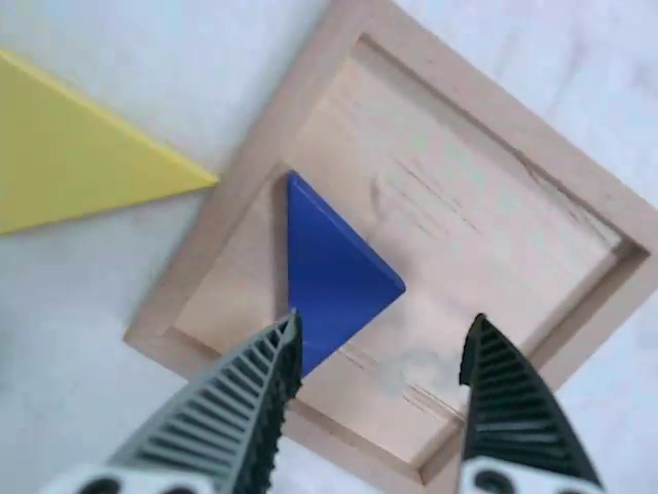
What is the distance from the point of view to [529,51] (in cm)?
11.3

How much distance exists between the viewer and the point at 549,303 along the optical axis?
0.138 metres

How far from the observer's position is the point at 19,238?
0.135m

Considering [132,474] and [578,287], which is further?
[578,287]

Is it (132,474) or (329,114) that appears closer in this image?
(132,474)

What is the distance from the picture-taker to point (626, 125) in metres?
0.119

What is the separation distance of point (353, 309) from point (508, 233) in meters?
0.048

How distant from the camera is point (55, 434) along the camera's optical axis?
16.1 centimetres

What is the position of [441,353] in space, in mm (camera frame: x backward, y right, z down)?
(-145, 38, 35)

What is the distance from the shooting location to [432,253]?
0.133m

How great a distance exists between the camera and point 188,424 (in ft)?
0.300

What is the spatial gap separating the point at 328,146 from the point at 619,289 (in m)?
0.092

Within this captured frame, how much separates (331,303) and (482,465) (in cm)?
6.3

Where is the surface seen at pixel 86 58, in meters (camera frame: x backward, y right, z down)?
(-0.117, -0.058, -0.046)

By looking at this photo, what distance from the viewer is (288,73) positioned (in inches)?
4.59

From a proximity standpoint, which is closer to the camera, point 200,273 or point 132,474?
point 132,474

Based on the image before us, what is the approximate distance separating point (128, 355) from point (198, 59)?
0.092 m

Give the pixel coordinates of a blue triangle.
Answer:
[329,272]
